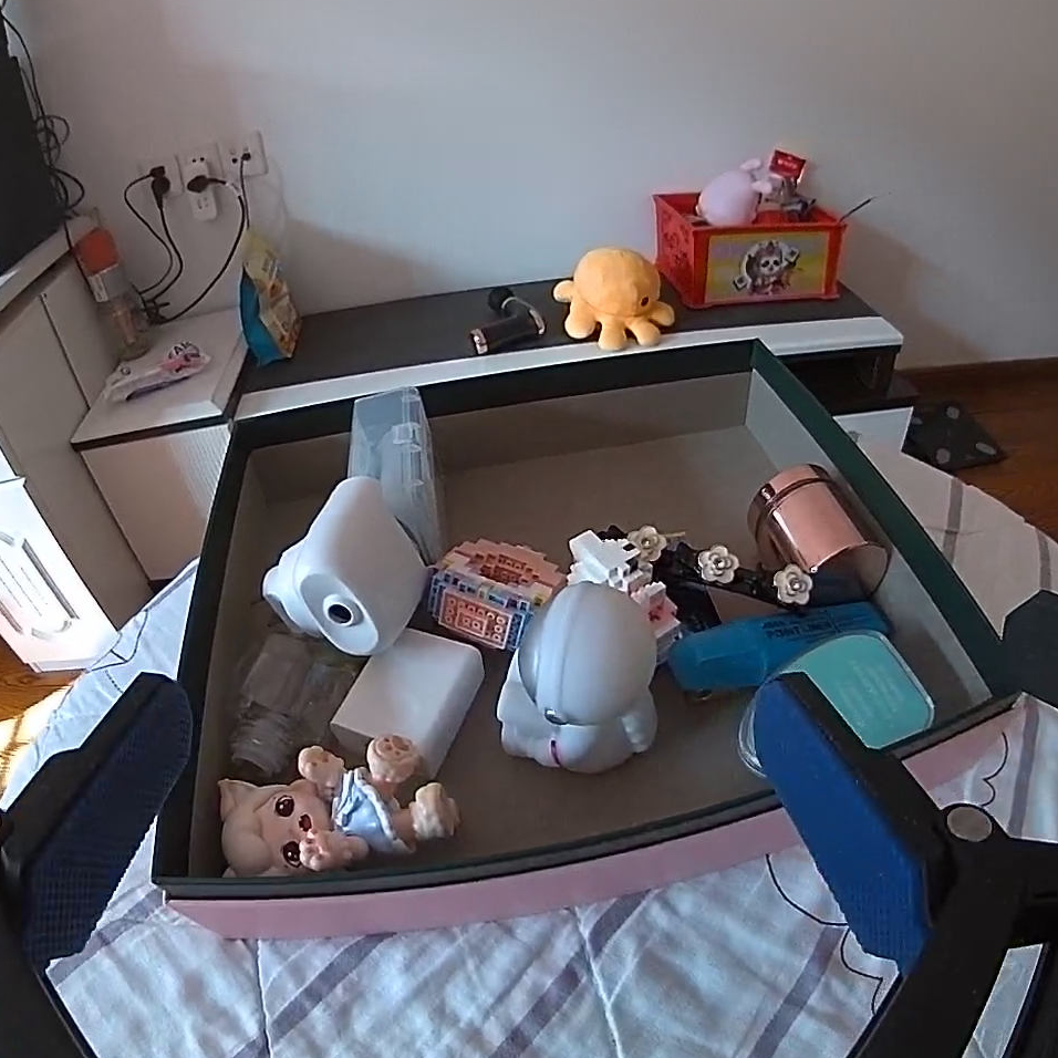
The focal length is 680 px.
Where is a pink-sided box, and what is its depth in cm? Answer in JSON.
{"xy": [546, 455], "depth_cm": 36.5}
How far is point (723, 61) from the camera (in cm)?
107.1
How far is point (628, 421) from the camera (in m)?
0.359
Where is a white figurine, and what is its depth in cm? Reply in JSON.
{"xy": [577, 704], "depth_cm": 19.7}
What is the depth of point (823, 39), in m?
1.033
